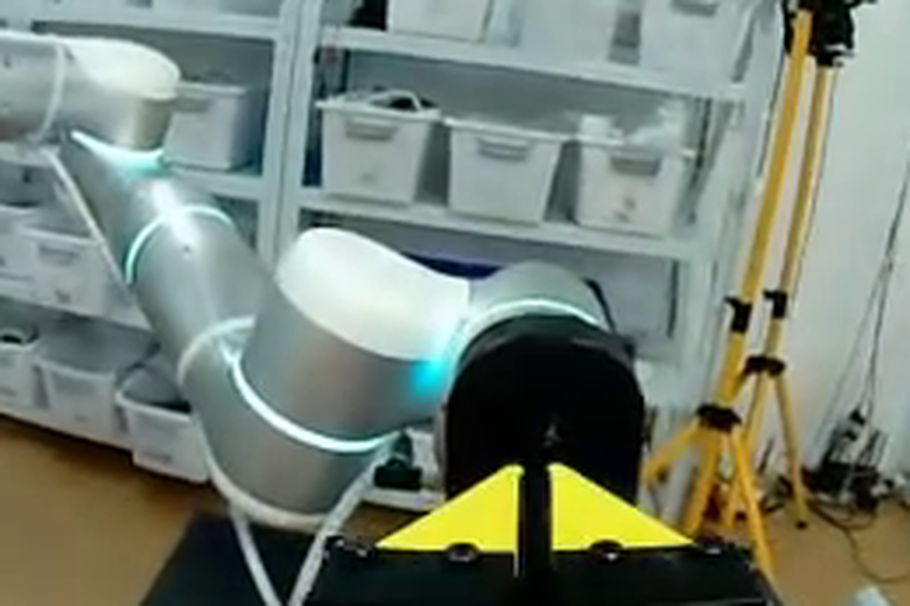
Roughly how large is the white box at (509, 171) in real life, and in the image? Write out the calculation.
Actual size ≈ 25.2 cm
Endpoints: (451, 164), (555, 177)
Apparent size = √((555 - 451)² + (177 - 164)²) = 105 px
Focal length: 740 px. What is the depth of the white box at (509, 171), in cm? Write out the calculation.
Distance = focal length × actual size / apparent size = 740 × 25.2 / 105 = 177.6 cm
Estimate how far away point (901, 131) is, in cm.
241.9
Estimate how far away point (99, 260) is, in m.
1.720
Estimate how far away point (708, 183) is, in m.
2.237
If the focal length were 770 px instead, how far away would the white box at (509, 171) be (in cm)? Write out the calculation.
Distance = focal length × actual size / apparent size = 770 × 25.2 / 105 = 184.8 cm
